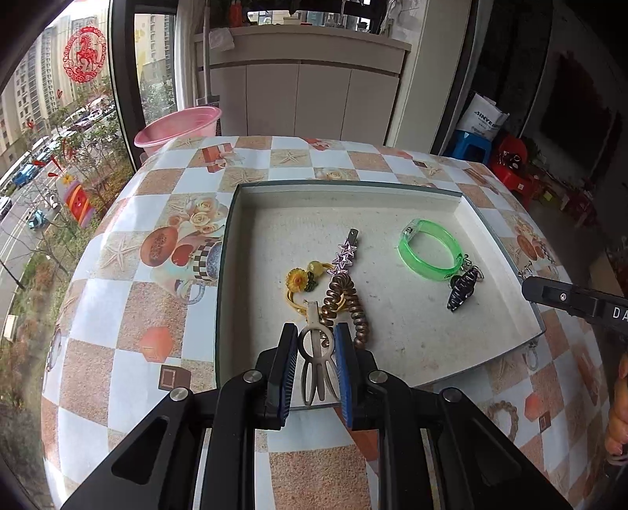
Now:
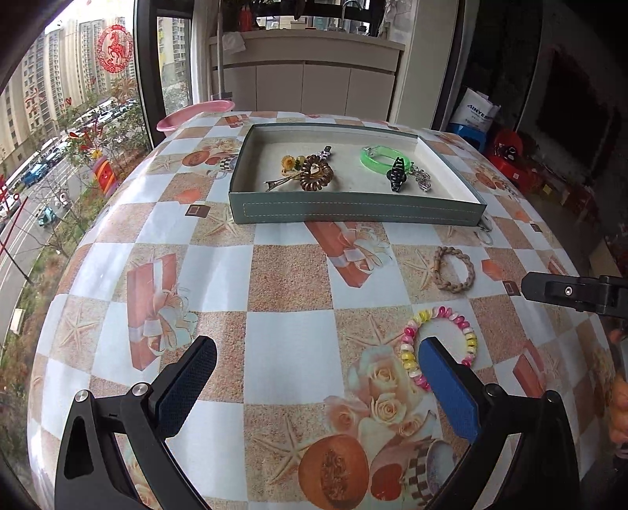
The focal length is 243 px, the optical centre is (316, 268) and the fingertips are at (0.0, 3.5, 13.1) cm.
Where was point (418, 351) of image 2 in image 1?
out of view
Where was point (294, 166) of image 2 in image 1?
[307, 285]
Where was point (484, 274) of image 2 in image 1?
[525, 418]
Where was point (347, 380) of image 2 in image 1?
out of view
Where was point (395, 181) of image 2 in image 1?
[455, 304]
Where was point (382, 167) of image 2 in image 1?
[431, 269]
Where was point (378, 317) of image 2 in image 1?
out of view
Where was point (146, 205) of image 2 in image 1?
[106, 353]
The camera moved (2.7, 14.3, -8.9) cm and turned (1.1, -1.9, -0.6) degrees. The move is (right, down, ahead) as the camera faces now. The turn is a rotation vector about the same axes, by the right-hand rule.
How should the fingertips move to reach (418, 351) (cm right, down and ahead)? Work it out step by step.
In image 1: out of view, so can't triangulate
Depth by eye ~ 15.7 cm
Right of the camera ~ 7.3 cm
Down from the camera ~ 6.0 cm
From the fingertips = (right, down, depth) - fingertips = (7.3, 6.0, 15.7) - (0.0, 3.5, 13.1) = (7.3, 2.5, 2.6) cm
Between the fingers? no
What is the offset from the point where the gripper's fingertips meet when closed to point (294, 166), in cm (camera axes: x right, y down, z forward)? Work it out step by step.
In image 1: (307, 285)
Lens distortion: small
With the camera's turn undone = (307, 285) rotated by (-1.1, 1.9, 0.6) degrees = (315, 290)
Shift in y = 290 - 166 = 124 px
Pixels from centre = 290 - 268 = 22 px
Depth = (focal length * move down - pixels from centre * move ahead) / shift = (243 * 14.3 - 22 * (-8.9)) / 124 = (3474.9 - (-195.8)) / 124 = 3670.7 / 124 = 29.6 cm
Right of the camera ~ -2.8 cm
Down from the camera ~ -13.2 cm
From the fingertips = (right, down, depth) - fingertips = (-2.8, -13.2, 29.6) - (0.0, 3.5, 13.1) = (-2.8, -16.7, 16.5) cm
Between the fingers? no
